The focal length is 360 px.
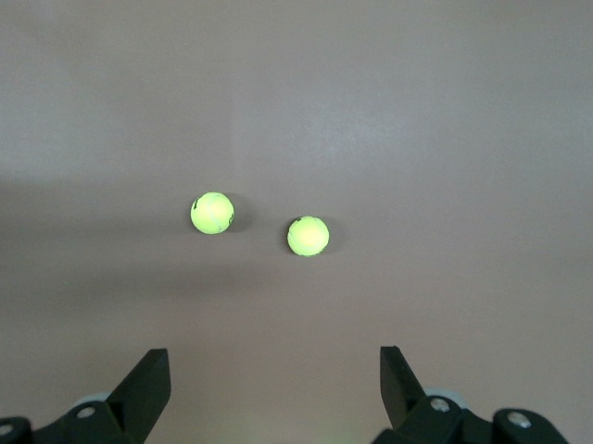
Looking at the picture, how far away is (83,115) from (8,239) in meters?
0.25

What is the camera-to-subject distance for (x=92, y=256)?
2.002ft

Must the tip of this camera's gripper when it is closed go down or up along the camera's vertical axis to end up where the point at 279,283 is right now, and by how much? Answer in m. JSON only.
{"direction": "down", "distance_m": 0.046}

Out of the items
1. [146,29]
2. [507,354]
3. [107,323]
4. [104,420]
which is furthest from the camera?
[507,354]

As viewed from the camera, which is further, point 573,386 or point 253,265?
point 573,386

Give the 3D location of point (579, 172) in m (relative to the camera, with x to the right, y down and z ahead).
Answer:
(0.495, -0.090, 0.626)

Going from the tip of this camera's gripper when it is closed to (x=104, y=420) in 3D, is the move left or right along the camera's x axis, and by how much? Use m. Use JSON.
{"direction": "left", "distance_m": 0.044}

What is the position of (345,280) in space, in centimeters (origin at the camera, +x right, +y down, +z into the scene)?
(8.2, 10.2, 63.9)

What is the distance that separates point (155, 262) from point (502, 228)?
0.61 m

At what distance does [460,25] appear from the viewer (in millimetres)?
581

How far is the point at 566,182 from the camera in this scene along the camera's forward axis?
0.63m

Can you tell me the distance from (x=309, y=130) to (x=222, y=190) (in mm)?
176

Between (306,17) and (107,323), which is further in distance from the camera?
(107,323)

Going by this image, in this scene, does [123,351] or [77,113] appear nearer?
[77,113]

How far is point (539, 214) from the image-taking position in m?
0.64

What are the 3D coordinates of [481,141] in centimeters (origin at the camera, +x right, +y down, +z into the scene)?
(31.3, -14.2, 61.1)

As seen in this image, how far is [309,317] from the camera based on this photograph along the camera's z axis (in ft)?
2.12

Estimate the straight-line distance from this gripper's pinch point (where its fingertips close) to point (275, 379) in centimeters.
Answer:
55.0

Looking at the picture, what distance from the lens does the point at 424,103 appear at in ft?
1.96

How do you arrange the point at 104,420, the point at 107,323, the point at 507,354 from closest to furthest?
the point at 104,420 < the point at 107,323 < the point at 507,354

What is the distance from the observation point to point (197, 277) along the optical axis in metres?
0.62

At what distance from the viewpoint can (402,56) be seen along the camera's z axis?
23.00 inches

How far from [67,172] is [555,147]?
0.83 meters

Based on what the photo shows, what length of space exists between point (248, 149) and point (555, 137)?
1.734ft

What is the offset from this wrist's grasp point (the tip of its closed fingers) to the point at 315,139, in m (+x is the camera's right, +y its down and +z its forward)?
(0.039, -0.201, 0.435)

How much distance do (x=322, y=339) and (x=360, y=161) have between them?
327mm

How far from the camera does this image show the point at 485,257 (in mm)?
643
